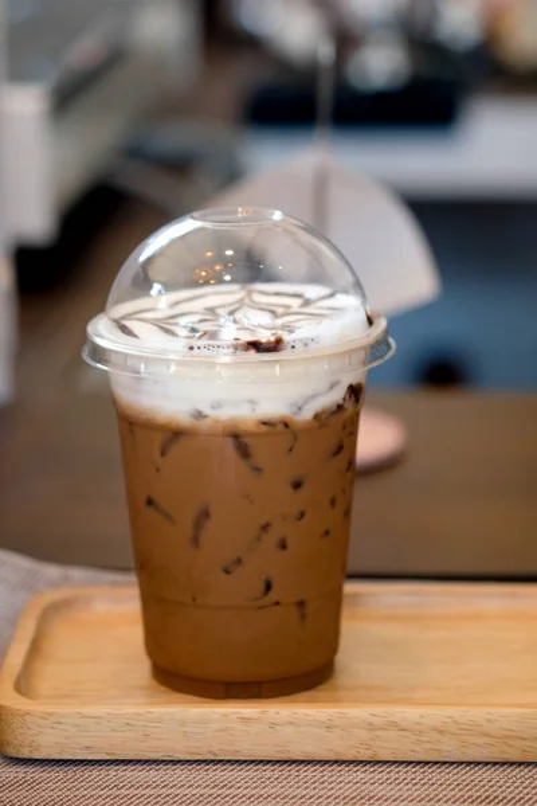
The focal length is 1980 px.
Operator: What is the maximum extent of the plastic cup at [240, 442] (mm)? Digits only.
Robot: 153
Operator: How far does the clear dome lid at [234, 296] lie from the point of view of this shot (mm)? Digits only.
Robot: 630
